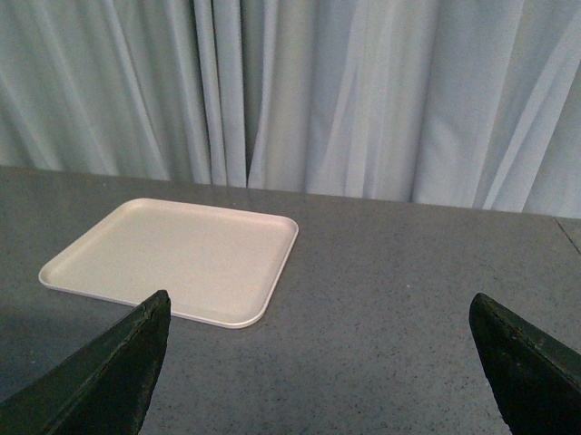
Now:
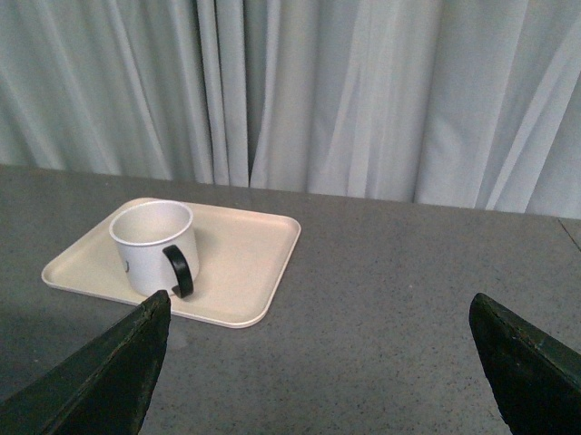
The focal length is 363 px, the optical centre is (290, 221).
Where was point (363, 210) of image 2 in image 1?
[361, 210]
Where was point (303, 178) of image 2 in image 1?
[301, 178]
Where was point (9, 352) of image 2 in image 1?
[6, 353]
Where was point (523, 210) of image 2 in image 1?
[520, 210]
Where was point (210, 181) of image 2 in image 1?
[207, 182]
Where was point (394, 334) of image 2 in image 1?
[391, 334]
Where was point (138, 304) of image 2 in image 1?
[137, 304]
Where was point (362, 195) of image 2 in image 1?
[360, 194]
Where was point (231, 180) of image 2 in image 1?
[229, 181]
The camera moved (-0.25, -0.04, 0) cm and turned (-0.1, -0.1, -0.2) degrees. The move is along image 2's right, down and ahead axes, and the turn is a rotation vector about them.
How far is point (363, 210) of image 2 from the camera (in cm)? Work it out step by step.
Match in image 1: (361, 210)
Lens distortion: small
Without the rotation = (361, 210) rotated by (0.1, 0.1, 0.2) degrees = (362, 210)
Disparity in x = 362 - 363 = -1 px, too small to triangulate
Depth by eye ~ 61.5 cm
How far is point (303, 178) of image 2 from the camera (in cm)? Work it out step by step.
Match in image 1: (301, 178)
Lens distortion: small
Without the rotation = (301, 178) rotated by (0.1, 0.1, 0.2) degrees = (302, 177)
Disparity in x = 302 - 303 = -1 px, too small to triangulate
Depth by eye ~ 67.0 cm
